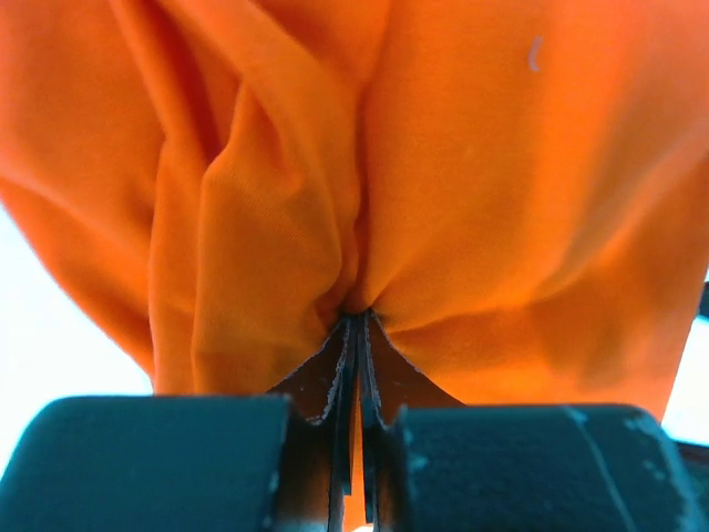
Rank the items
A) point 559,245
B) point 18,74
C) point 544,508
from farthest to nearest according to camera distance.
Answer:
point 559,245 → point 18,74 → point 544,508

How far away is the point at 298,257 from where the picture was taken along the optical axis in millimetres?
114

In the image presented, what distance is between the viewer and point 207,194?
0.106m

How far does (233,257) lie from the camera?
0.111 m

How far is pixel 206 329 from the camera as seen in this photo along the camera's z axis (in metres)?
0.118

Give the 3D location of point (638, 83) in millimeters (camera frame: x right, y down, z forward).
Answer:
(74, -49, 114)

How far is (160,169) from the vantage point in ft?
0.363

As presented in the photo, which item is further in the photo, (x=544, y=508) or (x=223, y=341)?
(x=223, y=341)

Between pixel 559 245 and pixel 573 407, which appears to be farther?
pixel 559 245

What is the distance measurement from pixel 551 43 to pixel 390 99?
0.136 feet

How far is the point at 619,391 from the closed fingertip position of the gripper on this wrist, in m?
0.100

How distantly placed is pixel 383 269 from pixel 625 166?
0.077 metres

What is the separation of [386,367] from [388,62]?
72 mm

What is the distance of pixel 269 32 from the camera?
9.7 centimetres

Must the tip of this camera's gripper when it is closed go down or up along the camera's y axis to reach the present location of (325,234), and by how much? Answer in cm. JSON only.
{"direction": "up", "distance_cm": 2.7}

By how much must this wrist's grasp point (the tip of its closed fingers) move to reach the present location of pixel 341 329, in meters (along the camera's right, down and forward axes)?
(-0.004, -0.001, -0.025)

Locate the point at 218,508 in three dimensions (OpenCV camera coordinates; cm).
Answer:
(-1.0, 1.6, 2.9)

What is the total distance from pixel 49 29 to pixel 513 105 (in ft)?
0.364

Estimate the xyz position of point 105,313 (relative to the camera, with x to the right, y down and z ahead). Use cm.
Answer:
(-7.8, 1.4, 13.1)

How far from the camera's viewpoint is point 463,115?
108 mm

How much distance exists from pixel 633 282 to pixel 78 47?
172 mm

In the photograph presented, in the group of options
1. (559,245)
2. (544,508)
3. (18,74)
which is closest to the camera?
(544,508)

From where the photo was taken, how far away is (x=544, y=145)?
11.6cm

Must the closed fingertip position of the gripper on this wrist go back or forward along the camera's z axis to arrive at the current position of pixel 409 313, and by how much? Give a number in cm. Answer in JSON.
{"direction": "back", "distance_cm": 2.1}

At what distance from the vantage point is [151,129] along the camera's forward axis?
0.356 feet

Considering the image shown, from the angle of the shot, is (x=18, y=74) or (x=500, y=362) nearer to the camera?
(x=18, y=74)

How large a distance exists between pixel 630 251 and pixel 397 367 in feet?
0.314
